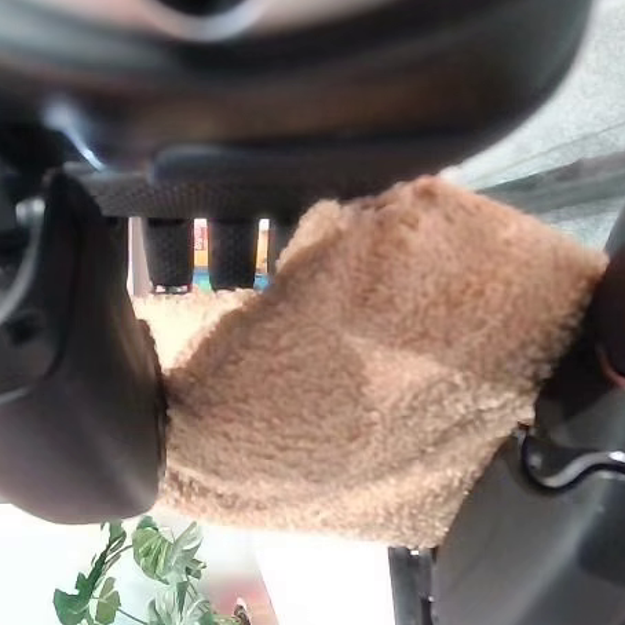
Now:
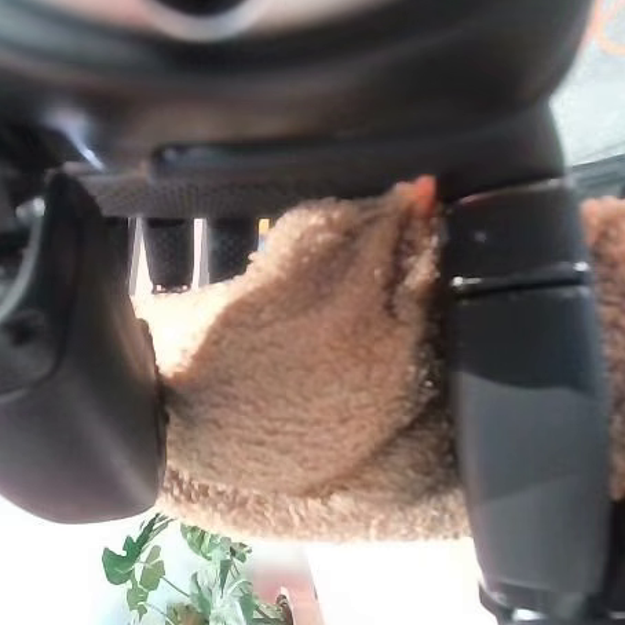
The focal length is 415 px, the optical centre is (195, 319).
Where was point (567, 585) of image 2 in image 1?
out of view
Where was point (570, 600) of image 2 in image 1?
out of view
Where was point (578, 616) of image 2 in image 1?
out of view
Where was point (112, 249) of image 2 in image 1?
on the gripper
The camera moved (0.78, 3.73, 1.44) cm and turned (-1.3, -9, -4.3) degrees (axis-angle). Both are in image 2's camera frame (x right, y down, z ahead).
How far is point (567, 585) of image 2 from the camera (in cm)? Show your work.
In image 1: out of view, so can't triangulate
Estimated depth ≈ 7.7 cm
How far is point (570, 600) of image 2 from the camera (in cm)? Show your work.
In image 1: out of view, so can't triangulate
Estimated depth ≈ 7.7 cm
